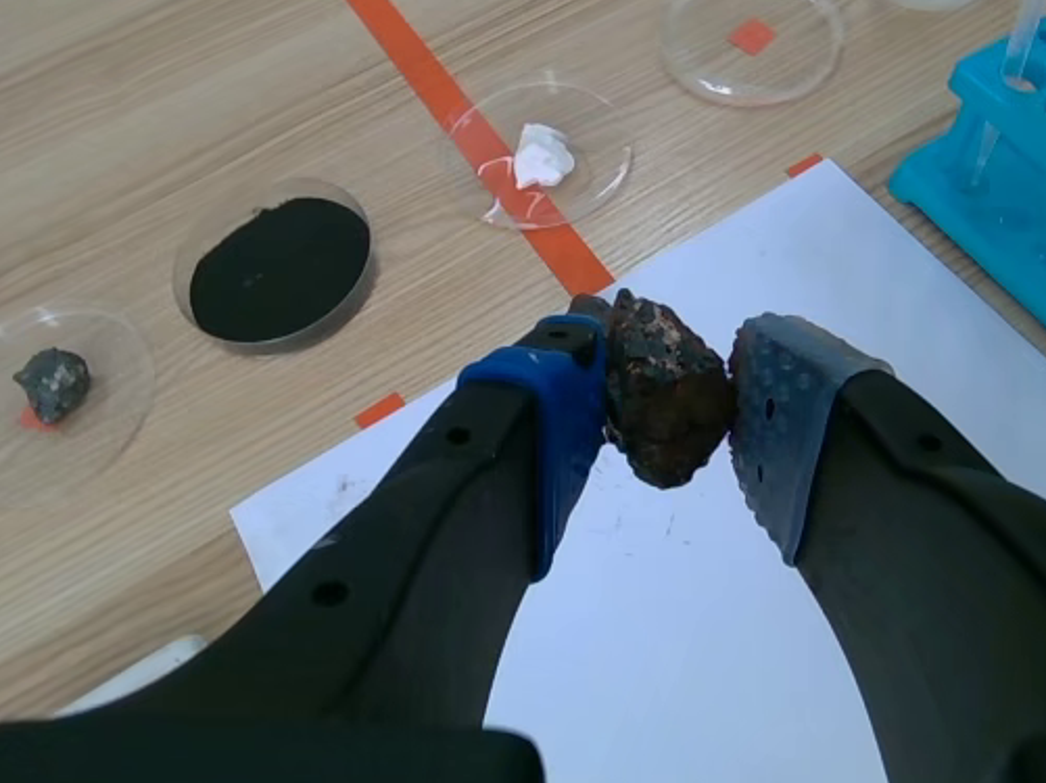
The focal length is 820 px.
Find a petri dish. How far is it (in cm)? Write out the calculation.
Location: (752, 38)
Opposite edges: (662, 39), (842, 39)
Size in pixels = 842 - 662 = 180 px
Actual size ≈ 9.0 cm
Depth = focal length · actual size / size in pixels = 820 · 9.0 / 180 = 41.0 cm
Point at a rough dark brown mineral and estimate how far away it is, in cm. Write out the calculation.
Location: (57, 381)
Opposite edges: (33, 356), (76, 407)
Size in pixels = √((76 - 33)² + (407 - 356)²) = 67 px
Actual size ≈ 2.9 cm
Depth = focal length · actual size / size in pixels = 820 · 2.9 / 67 = 35.5 cm
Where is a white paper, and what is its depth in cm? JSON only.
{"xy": [675, 673], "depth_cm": 27.3}
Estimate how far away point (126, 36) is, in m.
0.450
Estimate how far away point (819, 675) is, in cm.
27.0
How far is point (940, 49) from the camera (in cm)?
40.4
